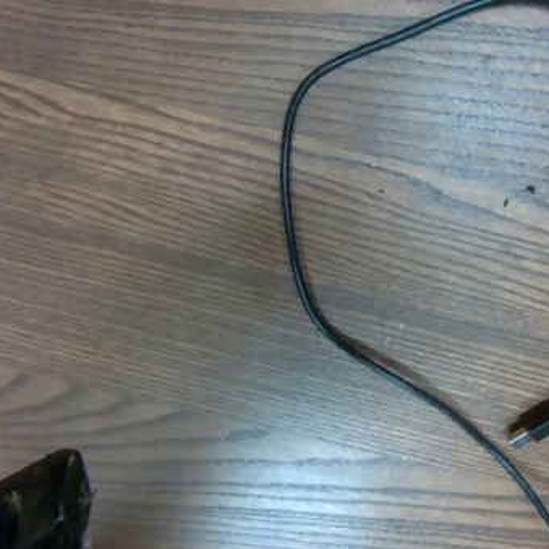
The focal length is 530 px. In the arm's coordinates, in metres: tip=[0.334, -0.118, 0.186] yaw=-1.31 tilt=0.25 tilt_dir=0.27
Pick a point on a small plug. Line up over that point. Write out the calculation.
Small plug: pixel (548, 418)
Going straight down, the gripper lands at: (350, 283)
Error right in the picture ≈ 0.112 m
Error up in the picture ≈ -0.076 m
Picture right, in the arm's axes = (cos(yaw), sin(yaw)) = (cos(-1.31), sin(-1.31)) = (0.258, -0.966)
Picture up, in the arm's axes = (-sin(yaw), cos(yaw)) = (0.966, 0.258)
Move = error right * picture right + error up * picture up = 0.112 * (0.258, -0.966) + (-0.076) * (0.966, 0.258) = (-0.045, -0.128) m
New position = tip + move = (0.334, -0.118) + (-0.045, -0.128) = (0.289, -0.246) m
Length of the move = sqrt((-0.045)^2 + (-0.128)^2) = 0.136 m
Lined up already (within 0.02 m)? 0.136 >= 0.02, so no
